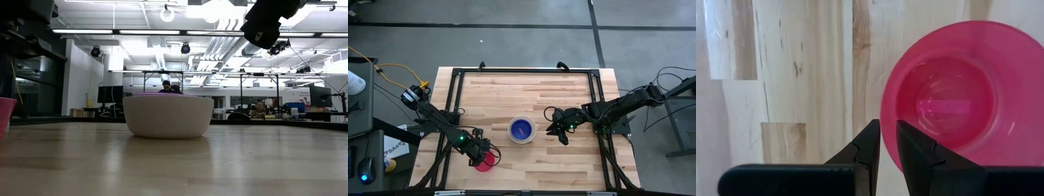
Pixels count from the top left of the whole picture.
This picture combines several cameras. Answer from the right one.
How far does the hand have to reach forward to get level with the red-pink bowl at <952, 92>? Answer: 5.7 cm
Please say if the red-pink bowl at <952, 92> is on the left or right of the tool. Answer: right
